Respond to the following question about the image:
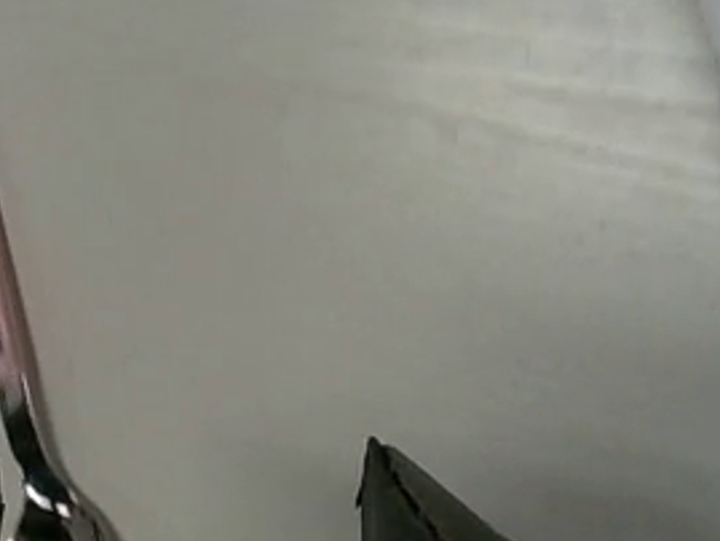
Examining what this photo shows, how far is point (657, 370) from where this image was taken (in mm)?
256

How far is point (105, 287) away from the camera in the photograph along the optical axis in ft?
0.98

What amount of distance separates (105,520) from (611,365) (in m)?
0.15

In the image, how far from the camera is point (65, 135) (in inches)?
11.93

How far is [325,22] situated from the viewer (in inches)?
10.97

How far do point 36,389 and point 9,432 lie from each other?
0.01 metres

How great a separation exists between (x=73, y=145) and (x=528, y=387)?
146 millimetres

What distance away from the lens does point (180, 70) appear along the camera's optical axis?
29.1cm

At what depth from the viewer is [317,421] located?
28.1 cm

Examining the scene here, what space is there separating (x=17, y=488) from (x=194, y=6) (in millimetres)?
153

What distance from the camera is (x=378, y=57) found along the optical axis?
0.28 meters

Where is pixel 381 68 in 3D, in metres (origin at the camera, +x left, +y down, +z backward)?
(-0.005, -0.051, -0.274)

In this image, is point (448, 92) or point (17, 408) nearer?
point (448, 92)

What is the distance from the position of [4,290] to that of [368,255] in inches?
4.44

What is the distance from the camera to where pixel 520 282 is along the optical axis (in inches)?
10.42

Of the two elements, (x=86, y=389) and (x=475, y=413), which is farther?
(x=86, y=389)

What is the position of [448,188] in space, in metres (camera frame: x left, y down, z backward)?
(-0.021, -0.020, -0.270)

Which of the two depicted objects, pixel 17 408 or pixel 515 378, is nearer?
pixel 515 378

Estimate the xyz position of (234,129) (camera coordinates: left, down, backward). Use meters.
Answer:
(0.035, -0.038, -0.287)

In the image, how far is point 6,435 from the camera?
0.999ft

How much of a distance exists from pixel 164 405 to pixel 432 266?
87 millimetres
